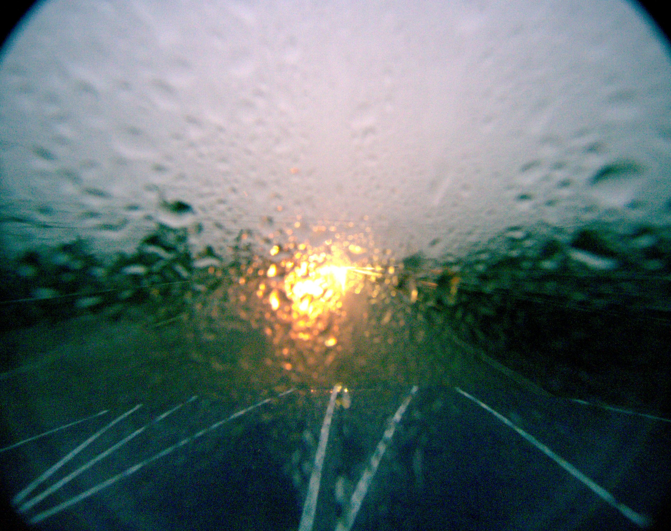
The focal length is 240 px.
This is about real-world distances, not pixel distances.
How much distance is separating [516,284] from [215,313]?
9.27 metres

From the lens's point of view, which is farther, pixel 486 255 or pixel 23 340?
pixel 486 255

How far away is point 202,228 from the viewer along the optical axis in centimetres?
3786

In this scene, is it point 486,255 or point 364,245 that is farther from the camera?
point 486,255

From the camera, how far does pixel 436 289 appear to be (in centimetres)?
883

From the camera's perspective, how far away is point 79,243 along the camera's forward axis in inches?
3070

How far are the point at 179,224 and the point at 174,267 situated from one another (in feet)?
11.7

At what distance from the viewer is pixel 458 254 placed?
41.3 m

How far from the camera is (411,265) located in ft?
94.5

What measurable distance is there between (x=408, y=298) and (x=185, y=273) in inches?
702

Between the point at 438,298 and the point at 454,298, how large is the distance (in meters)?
1.83

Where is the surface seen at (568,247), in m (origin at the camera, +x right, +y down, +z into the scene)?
(25.00, -2.19, 25.44)

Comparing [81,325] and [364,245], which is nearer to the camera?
[364,245]

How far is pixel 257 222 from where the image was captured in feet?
112

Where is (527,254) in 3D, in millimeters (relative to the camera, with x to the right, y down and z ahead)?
(21576, -1480, 26607)

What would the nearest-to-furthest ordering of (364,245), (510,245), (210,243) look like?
(364,245) → (210,243) → (510,245)

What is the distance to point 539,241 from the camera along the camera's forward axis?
1030 inches

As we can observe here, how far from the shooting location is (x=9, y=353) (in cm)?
506

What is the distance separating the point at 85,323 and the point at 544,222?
124 feet

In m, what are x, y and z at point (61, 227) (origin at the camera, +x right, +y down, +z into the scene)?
(-38.85, -5.76, 33.22)

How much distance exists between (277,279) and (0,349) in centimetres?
2355

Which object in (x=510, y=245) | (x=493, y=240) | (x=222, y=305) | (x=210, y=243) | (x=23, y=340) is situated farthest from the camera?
(x=493, y=240)

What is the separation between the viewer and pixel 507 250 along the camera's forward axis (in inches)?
1337
